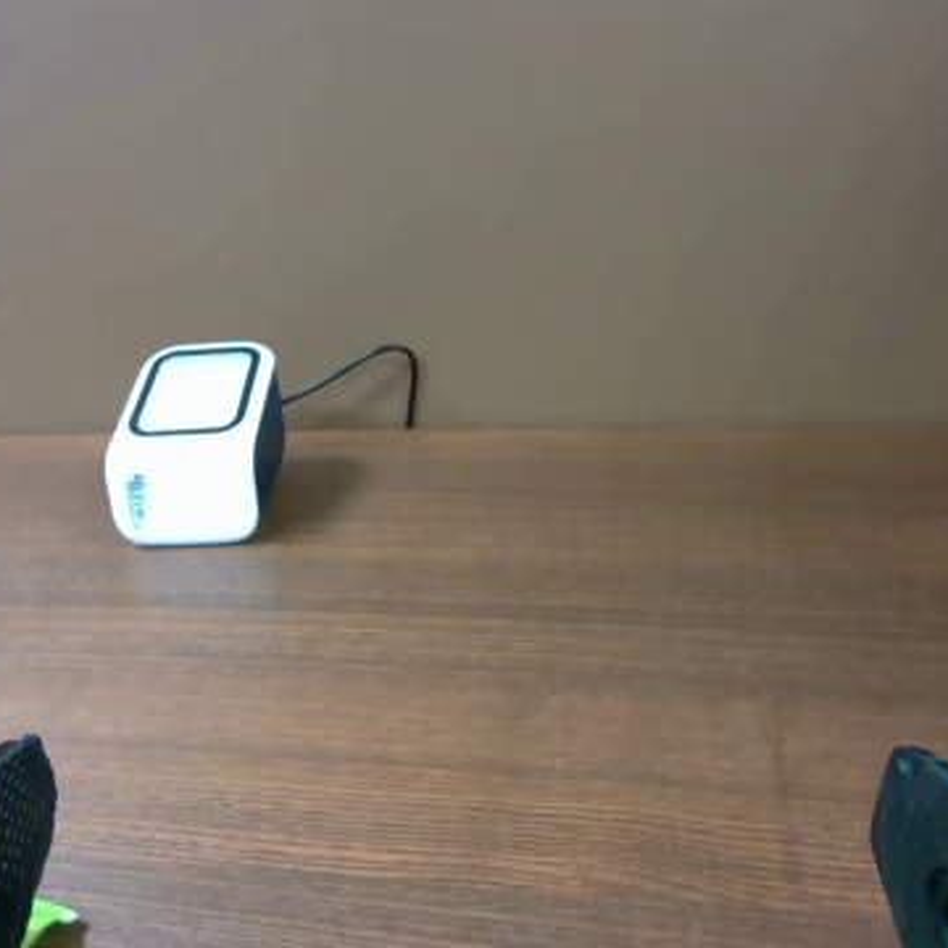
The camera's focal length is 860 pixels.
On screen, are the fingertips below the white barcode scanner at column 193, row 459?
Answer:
Yes.
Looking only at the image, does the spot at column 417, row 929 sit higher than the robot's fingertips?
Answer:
No.
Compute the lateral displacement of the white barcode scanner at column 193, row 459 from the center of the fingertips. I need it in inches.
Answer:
6.1in to the left.
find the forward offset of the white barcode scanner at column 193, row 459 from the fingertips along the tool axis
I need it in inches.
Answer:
14.6in.
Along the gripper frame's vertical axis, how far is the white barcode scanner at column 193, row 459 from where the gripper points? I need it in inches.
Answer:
4.9in down.
